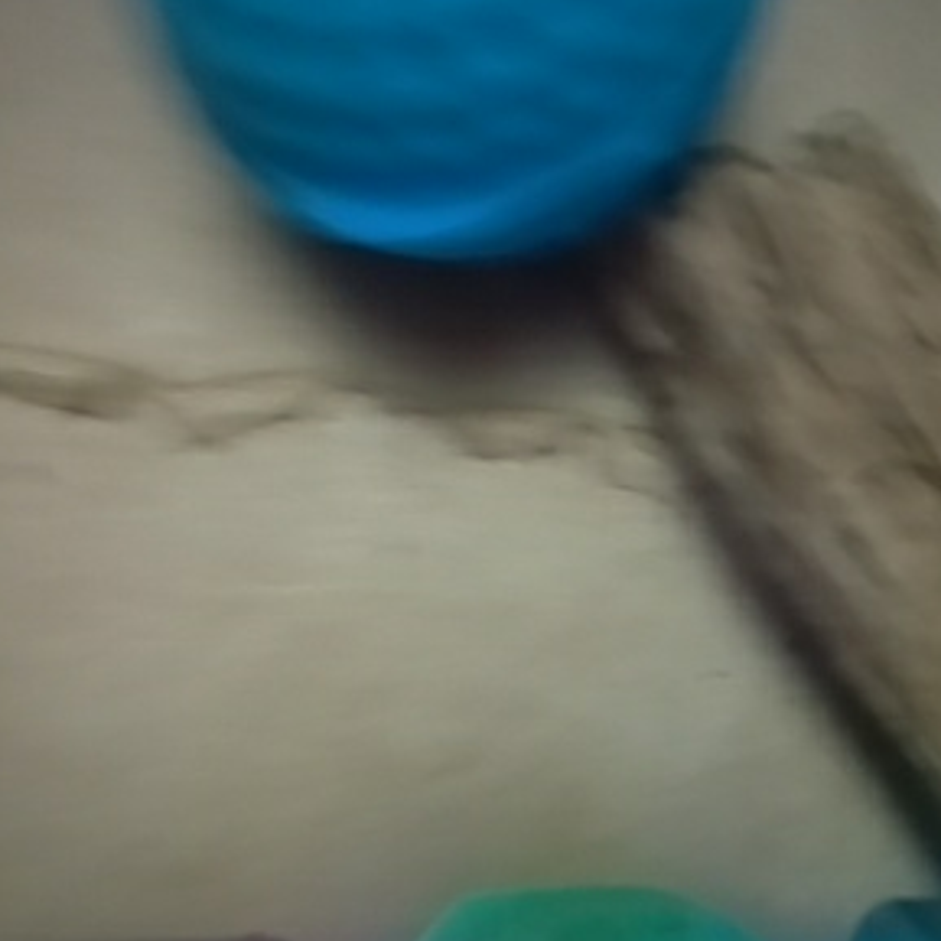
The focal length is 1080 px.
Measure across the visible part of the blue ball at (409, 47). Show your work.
True size ≈ 3.1 cm
Edge pixels: (170, 47), (740, 47)
Size in pixels = 740 − 170 = 570 px
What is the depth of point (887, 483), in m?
0.068
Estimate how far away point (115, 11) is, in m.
0.080
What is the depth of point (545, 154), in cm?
5.6
